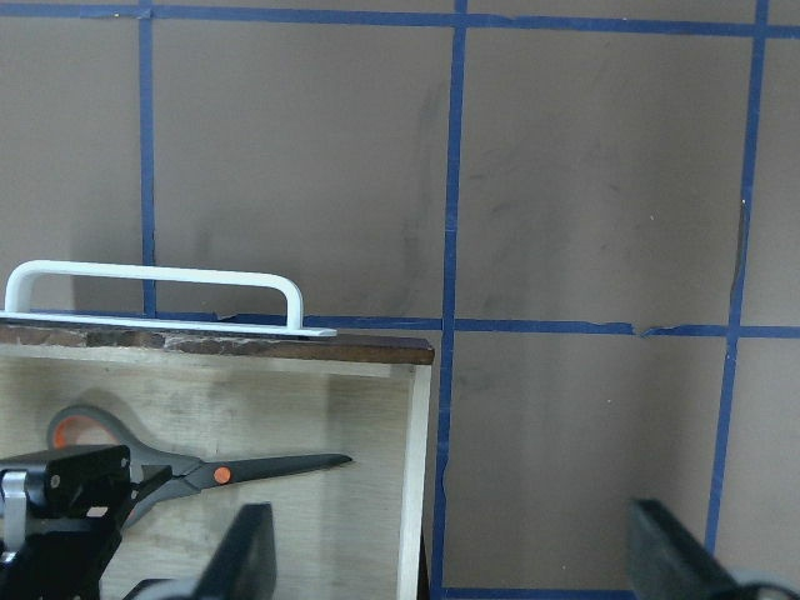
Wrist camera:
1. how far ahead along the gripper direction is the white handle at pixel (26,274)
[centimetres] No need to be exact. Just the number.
17
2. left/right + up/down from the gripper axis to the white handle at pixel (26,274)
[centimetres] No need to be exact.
left by 23; up by 6
